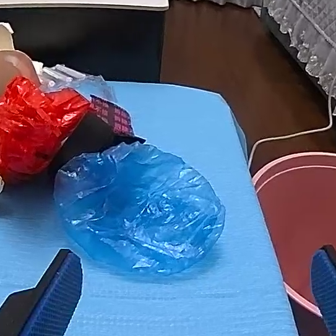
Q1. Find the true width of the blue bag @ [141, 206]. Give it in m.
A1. Around 0.106 metres, I'd say.

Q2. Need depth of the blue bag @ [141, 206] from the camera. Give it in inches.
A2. Maybe 9.9 inches.

